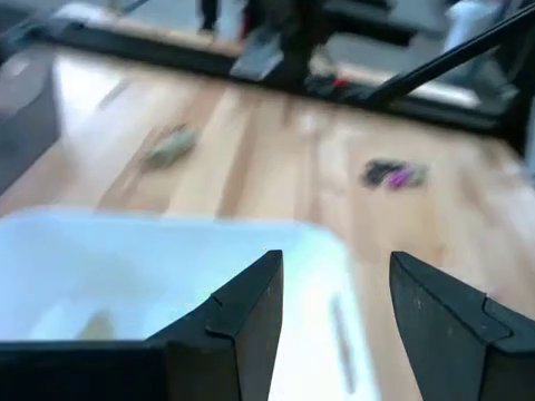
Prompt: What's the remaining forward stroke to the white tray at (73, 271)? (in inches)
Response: 3.9 in

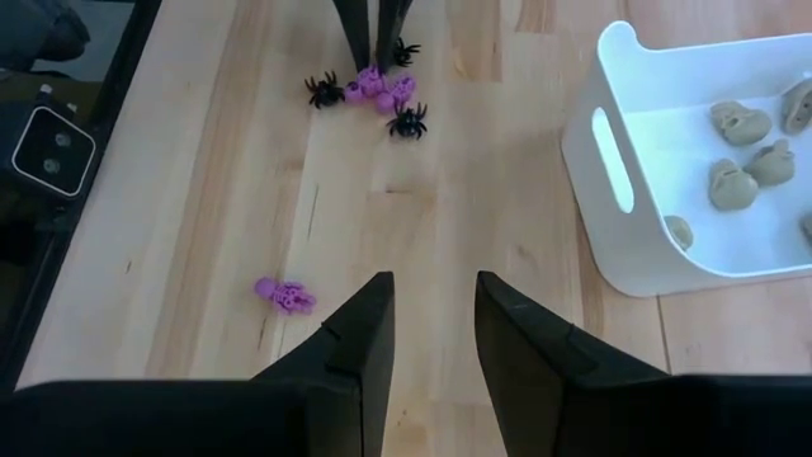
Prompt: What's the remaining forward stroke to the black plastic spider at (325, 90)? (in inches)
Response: 8.3 in

